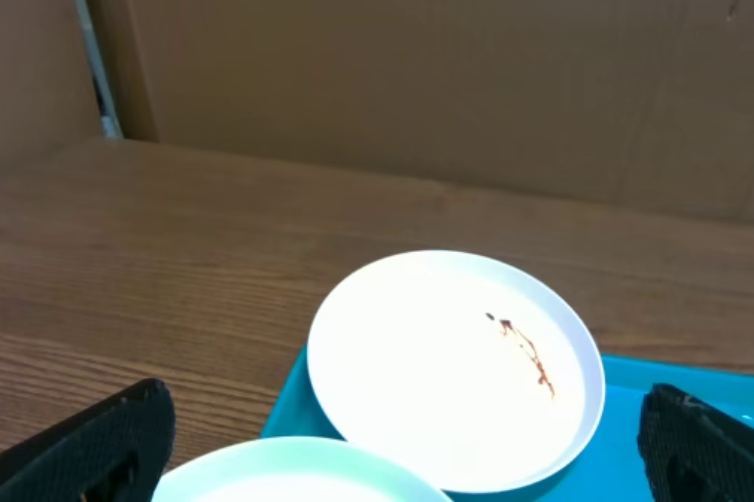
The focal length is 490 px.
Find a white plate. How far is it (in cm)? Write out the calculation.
Position in the image: (440, 395)
Edge pixels: (326, 299), (590, 436)
Size in the image = sqrt((590 - 326)^2 + (436 - 299)^2) = 297 px
Physical size ≈ 17.9 cm
Depth = focal length * physical size / size in the image = 490 * 17.9 / 297 = 29.5 cm
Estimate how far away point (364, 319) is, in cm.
33.7
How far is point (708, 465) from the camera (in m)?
0.07
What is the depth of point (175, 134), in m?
0.70
